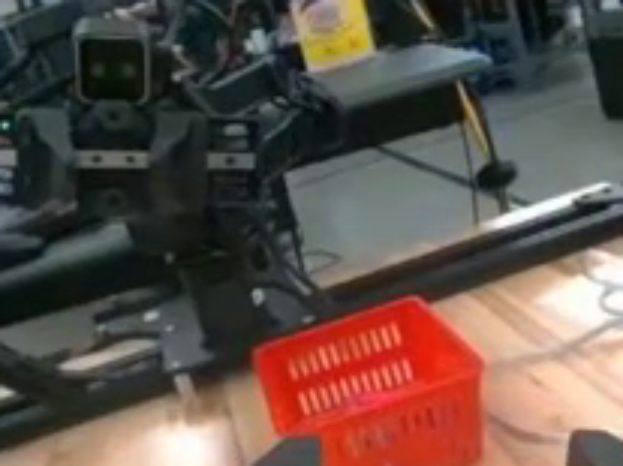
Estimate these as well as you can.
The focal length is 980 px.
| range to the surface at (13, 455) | 74cm |
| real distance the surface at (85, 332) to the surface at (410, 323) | 52cm |
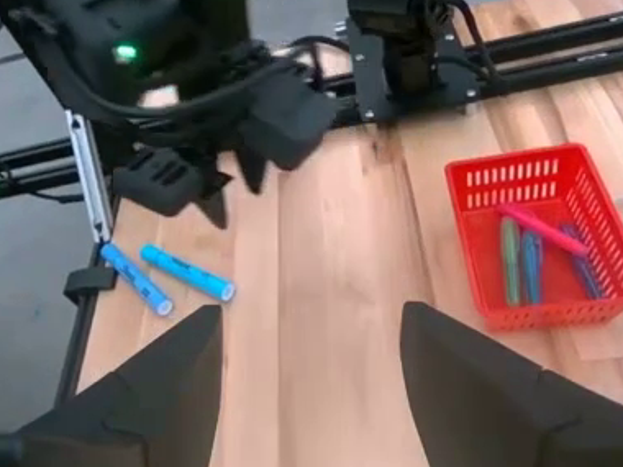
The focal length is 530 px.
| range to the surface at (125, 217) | 61cm |
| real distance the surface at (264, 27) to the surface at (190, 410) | 237cm |
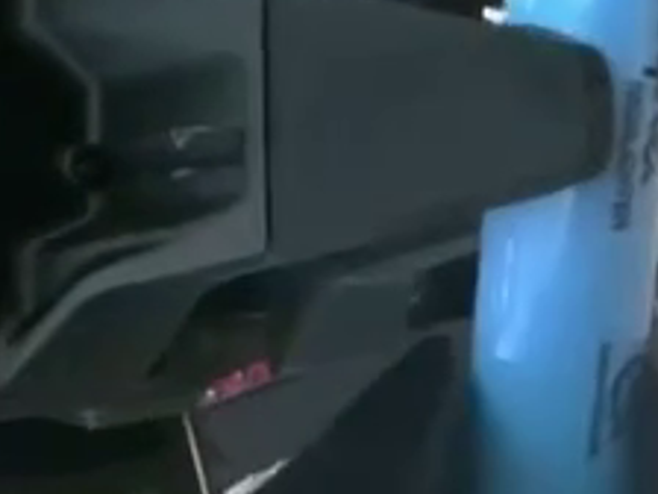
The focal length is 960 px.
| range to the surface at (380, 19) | 9cm |
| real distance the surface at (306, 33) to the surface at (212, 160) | 2cm |
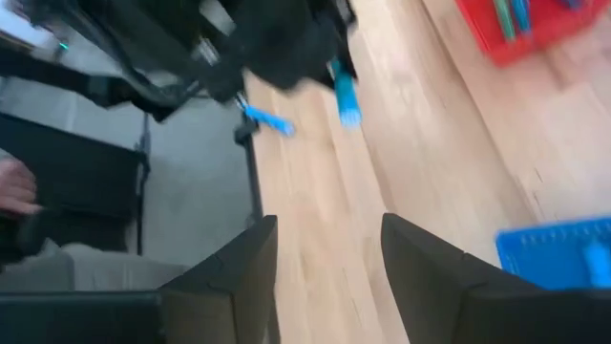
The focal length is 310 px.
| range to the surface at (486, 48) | 35cm |
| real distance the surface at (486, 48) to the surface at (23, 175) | 60cm |
